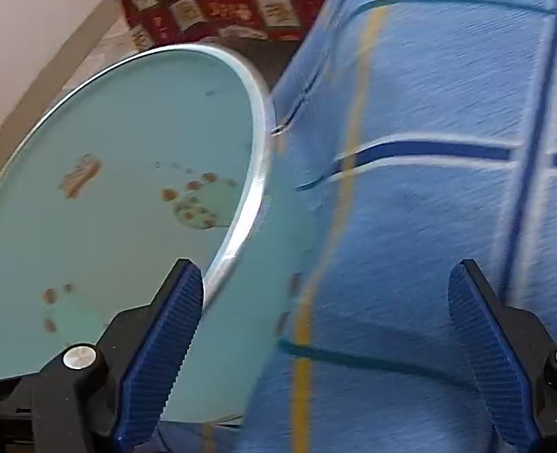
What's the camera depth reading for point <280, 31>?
91.6 centimetres.

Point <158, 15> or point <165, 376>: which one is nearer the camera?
Point <165, 376>.

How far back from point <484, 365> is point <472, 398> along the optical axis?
4.3 centimetres.

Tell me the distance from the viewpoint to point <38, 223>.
30.3 centimetres.

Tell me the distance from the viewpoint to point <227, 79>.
24.4 centimetres.

